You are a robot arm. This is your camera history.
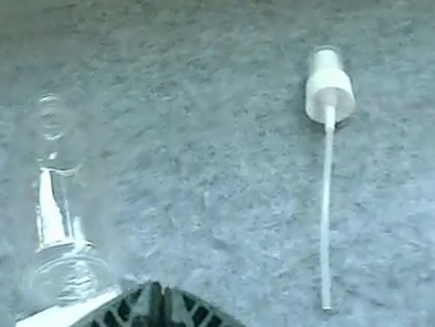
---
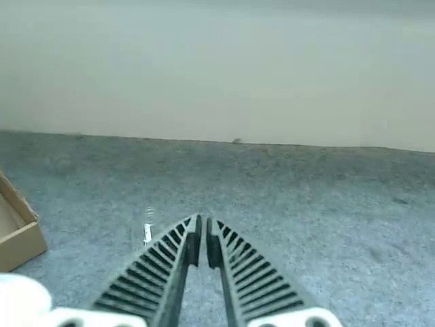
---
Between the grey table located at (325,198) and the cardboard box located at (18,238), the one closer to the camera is the cardboard box.
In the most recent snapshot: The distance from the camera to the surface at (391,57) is 0.39 m.
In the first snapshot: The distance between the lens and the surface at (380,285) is 0.22 m.
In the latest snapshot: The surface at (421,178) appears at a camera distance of 0.42 m.
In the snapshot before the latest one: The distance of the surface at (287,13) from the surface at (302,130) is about 0.10 m.
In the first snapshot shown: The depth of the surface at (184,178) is 0.27 m.
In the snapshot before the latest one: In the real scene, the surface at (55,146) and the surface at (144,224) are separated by 0.08 m, point to point.
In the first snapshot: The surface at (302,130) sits 0.29 m from the camera.
